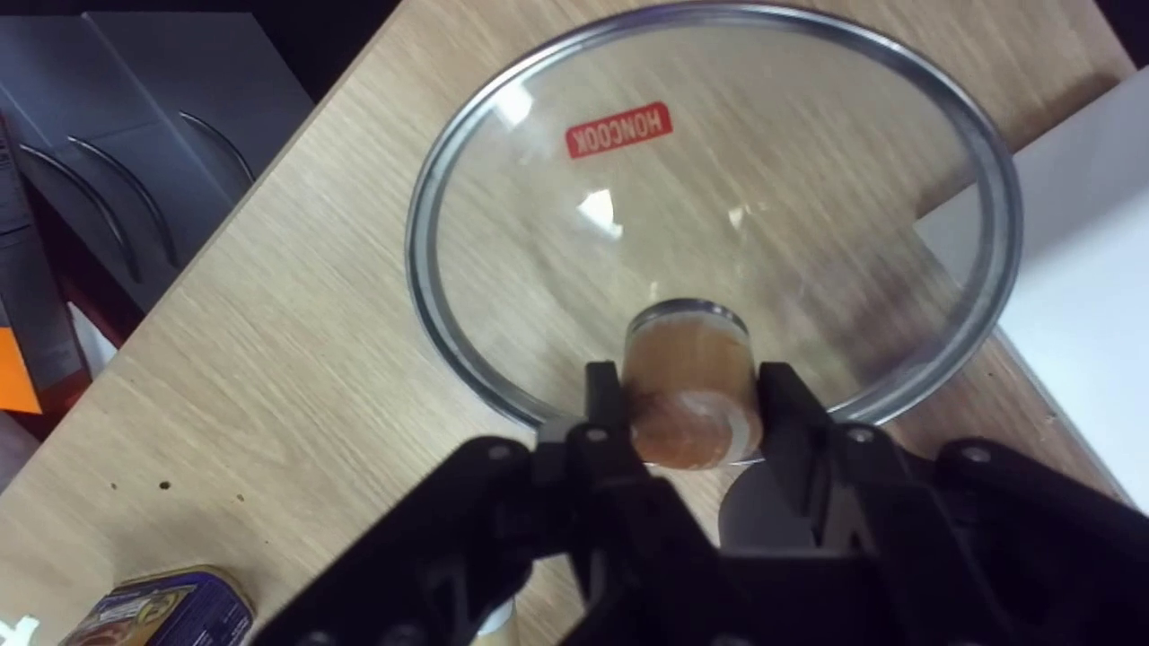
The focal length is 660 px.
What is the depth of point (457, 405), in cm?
31.1
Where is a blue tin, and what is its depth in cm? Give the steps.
Position in the image: (180, 609)
Endpoints: (95, 605), (250, 605)
Apparent size = 250 − 95 = 155 px
Physical size ≈ 9.0 cm
Depth = focal length × physical size ÷ apparent size = 660 × 9.0 ÷ 155 = 38.3 cm
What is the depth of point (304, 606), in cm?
8.3
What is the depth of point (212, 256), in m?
0.299
